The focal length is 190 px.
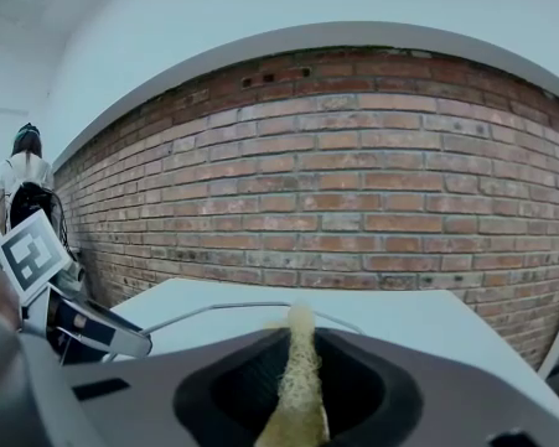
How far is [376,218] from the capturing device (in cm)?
47.4

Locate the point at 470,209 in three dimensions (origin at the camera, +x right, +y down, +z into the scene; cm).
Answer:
(54.7, -4.9, 38.0)

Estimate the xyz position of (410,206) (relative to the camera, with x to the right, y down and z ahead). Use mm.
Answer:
(359, -52, 440)

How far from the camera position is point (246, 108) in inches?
21.89

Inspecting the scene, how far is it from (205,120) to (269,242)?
479 mm

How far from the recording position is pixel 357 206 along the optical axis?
0.49 meters

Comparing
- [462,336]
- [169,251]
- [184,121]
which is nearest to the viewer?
[462,336]

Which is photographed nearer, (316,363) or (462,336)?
(316,363)

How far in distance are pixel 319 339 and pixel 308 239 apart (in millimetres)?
450

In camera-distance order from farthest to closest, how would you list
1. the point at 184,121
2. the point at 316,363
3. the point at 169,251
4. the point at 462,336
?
the point at 169,251, the point at 184,121, the point at 462,336, the point at 316,363

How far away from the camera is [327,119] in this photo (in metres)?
0.49

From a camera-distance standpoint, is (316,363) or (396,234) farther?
(396,234)

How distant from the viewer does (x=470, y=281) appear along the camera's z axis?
1.283 ft

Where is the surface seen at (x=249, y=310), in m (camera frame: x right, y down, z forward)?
(-0.067, 0.185, 0.380)

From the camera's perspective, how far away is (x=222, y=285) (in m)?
0.50

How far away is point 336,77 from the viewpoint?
1.516ft

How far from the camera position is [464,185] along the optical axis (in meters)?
0.38

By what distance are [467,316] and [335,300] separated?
0.28m

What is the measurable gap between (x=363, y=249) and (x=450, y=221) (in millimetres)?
274

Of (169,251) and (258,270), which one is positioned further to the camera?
(169,251)

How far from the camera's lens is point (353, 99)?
45.7 centimetres

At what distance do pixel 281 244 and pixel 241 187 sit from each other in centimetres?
22.0

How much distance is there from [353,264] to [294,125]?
0.44 m
